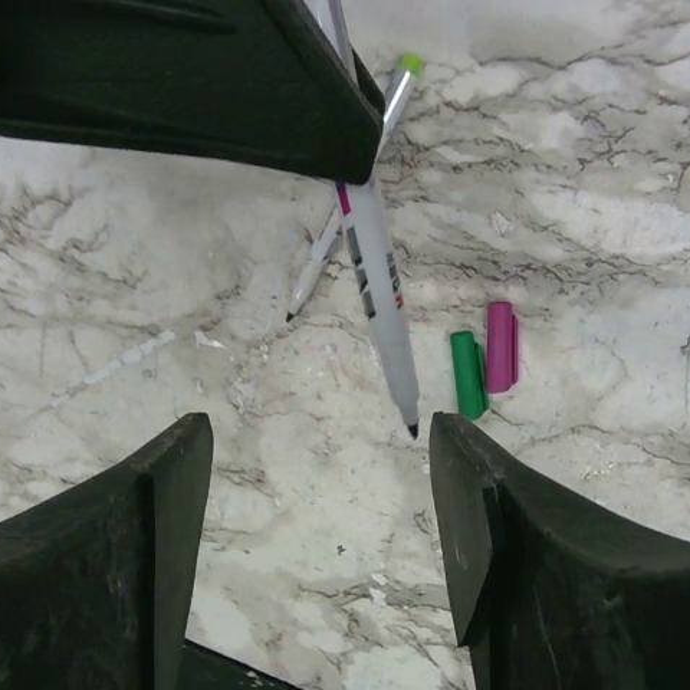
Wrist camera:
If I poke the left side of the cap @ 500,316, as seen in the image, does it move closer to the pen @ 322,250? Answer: No
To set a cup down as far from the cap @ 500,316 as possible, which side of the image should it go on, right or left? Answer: Left
